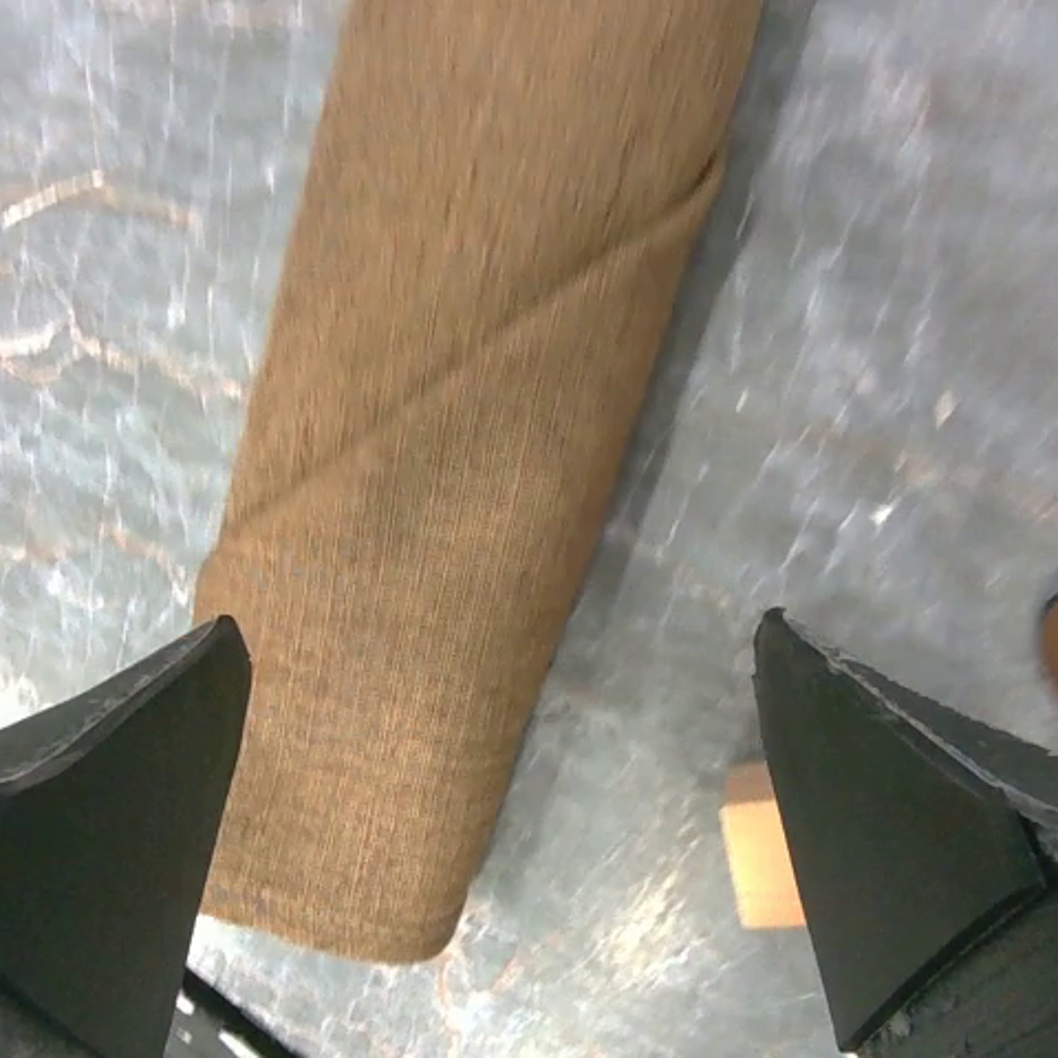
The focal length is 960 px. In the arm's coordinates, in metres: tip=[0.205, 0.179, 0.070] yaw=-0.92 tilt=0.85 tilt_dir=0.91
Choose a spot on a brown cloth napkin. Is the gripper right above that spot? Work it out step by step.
Brown cloth napkin: at (523, 126)
Where the gripper would land: (570, 596)
Offset right in the picture ~ -0.004 m
Offset up in the picture ~ 0.089 m
Picture right, in the arm's axes = (cos(yaw), sin(yaw)) = (cos(-0.92), sin(-0.92)) = (0.606, -0.796)
Picture up, in the arm's axes = (-sin(yaw), cos(yaw)) = (0.796, 0.606)
Move = offset right * picture right + offset up * picture up = -0.004 * (0.606, -0.796) + 0.089 * (0.796, 0.606) = (0.068, 0.057) m
Goal = tip + move = (0.205, 0.179) + (0.068, 0.057) = (0.273, 0.236) m
Distance to move = sqrt(0.068**2 + 0.057**2) = 0.089 m
Lined up (within 0.02 m)? 0.089 >= 0.02, so no
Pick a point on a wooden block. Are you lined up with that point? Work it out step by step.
Wooden block: at (770, 909)
Where the gripper would land: (570, 596)
Offset right in the picture ~ 0.042 m
Offset up in the picture ~ -0.059 m
Picture right, in the arm's axes = (cos(yaw), sin(yaw)) = (cos(-0.92), sin(-0.92)) = (0.606, -0.796)
Picture up, in the arm's axes = (-sin(yaw), cos(yaw)) = (0.796, 0.606)
Move = offset right * picture right + offset up * picture up = 0.042 * (0.606, -0.796) + (-0.059) * (0.796, 0.606) = (-0.022, -0.069) m
Goal = tip + move = (0.205, 0.179) + (-0.022, -0.069) = (0.183, 0.110) m
Distance to move = sqrt((-0.022)**2 + (-0.069)**2) = 0.072 m
Lined up (within 0.02 m)? 0.072 >= 0.02, so no
